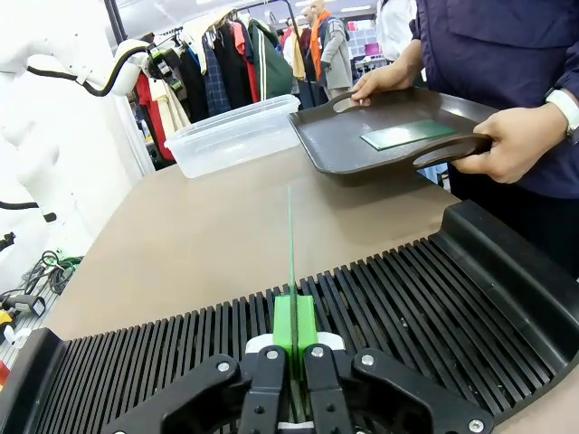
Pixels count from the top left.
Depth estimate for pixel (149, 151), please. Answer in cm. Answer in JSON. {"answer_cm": 218.7}
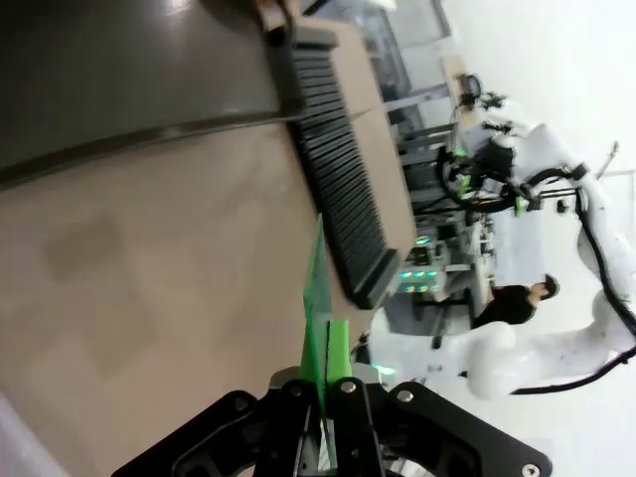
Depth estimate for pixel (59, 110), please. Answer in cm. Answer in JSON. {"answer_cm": 23.5}
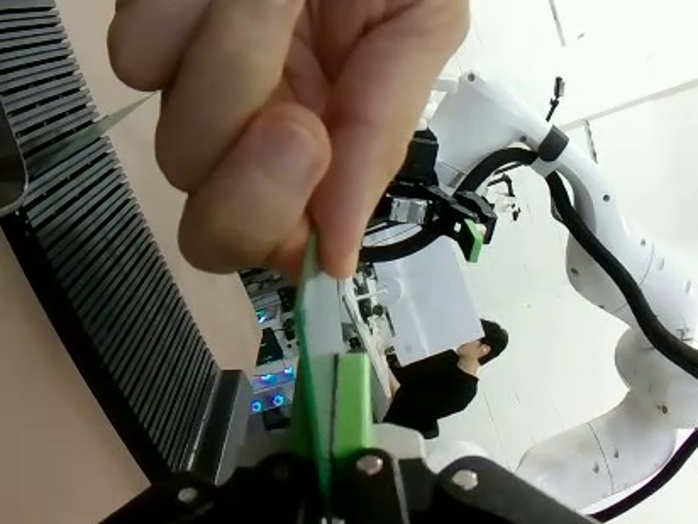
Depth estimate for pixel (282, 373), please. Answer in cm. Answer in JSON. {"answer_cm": 272.9}
